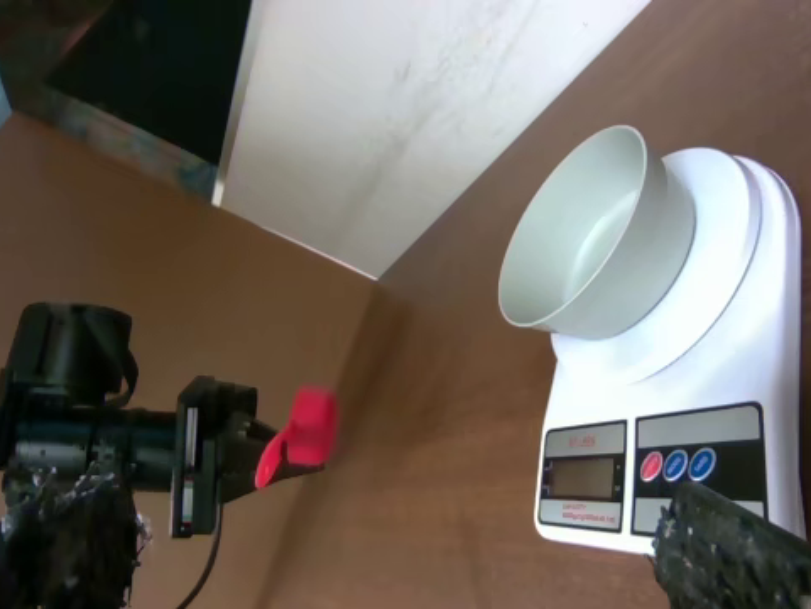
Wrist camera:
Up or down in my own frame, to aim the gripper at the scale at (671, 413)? For pointing at the scale at (671, 413), the required vertical shift in the gripper's own frame is down.
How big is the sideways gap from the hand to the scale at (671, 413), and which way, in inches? That's 4.9 inches right.
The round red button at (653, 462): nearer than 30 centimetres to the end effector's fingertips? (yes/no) yes
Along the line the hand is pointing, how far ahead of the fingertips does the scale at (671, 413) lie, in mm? The scale at (671, 413): 143 millimetres.
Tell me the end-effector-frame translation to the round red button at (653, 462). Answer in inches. Go 4.6 inches right, 4.1 inches down and 5.3 inches forward.
